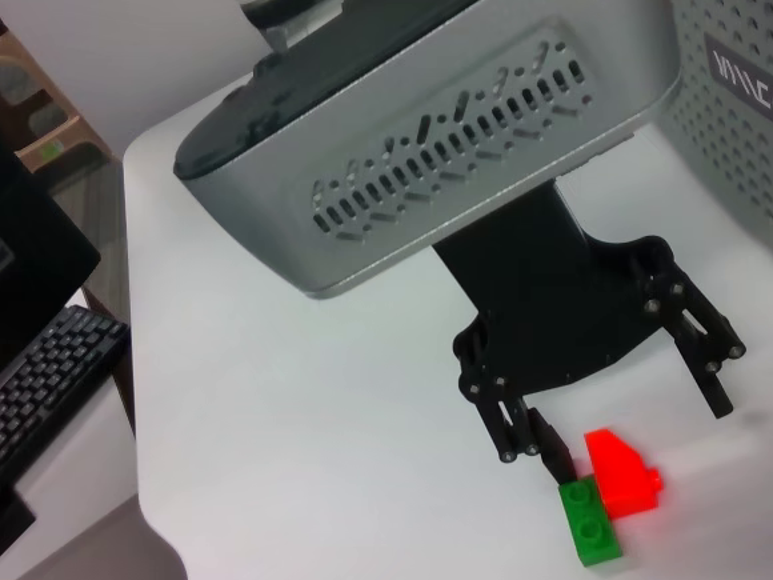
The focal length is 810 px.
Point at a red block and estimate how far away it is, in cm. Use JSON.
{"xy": [628, 486], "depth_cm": 31.0}
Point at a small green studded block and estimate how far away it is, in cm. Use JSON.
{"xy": [593, 534], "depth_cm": 30.8}
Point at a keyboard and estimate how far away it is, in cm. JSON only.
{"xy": [68, 360], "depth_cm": 82.9}
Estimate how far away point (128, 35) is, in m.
0.679
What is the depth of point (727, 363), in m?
0.341
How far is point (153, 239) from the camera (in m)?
0.581
